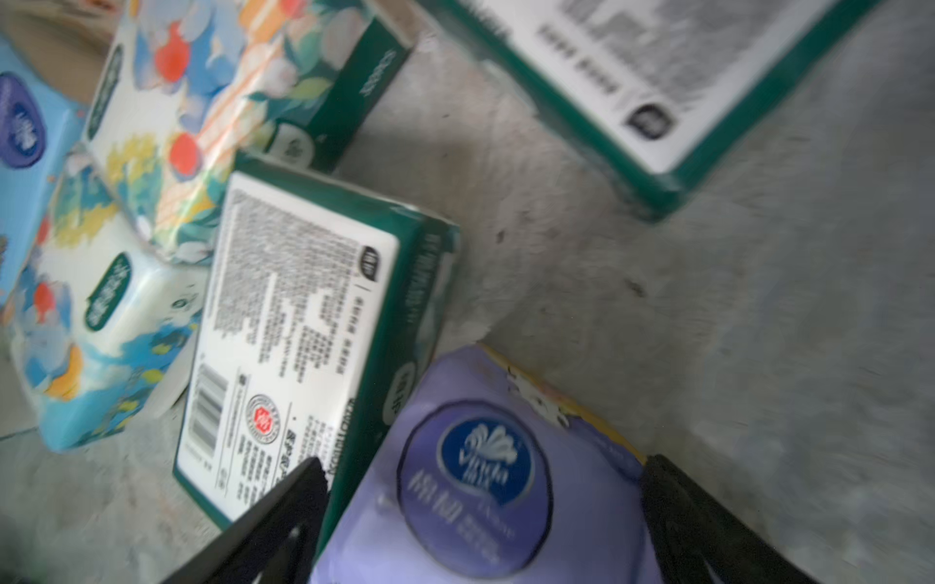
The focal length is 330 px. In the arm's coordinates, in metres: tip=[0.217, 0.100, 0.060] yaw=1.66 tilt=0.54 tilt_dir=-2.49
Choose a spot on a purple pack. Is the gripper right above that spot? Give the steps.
Purple pack: pixel (481, 481)
Spot straight below the gripper: (478, 475)
Gap right in the picture ≈ 0.002 m
Gap up in the picture ≈ 0.001 m
Picture right, in the arm's axes = (cos(yaw), sin(yaw)) = (cos(1.66), sin(1.66)) = (-0.089, 0.996)
Picture up, in the arm's axes = (-sin(yaw), cos(yaw)) = (-0.996, -0.089)
Move = gap right × picture right + gap up × picture up = 0.002 × (-0.089, 0.996) + 0.001 × (-0.996, -0.089) = (-0.001, 0.002) m
Goal = tip + move = (0.217, 0.100) + (-0.001, 0.002) = (0.216, 0.102) m
Length of the move = √((-0.001)² + 0.002²) = 0.002 m
Lined up (within 0.02 m)? 0.002 < 0.02, so yes
